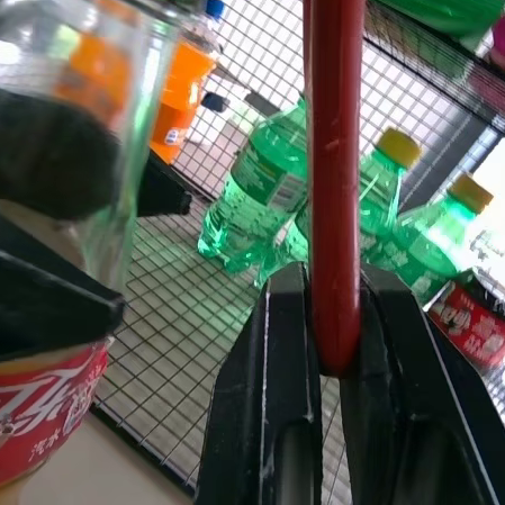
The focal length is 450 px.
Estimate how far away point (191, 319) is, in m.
0.28
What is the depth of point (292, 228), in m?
0.32
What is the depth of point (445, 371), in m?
0.07
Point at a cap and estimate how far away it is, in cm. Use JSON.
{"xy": [395, 144], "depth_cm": 29.3}
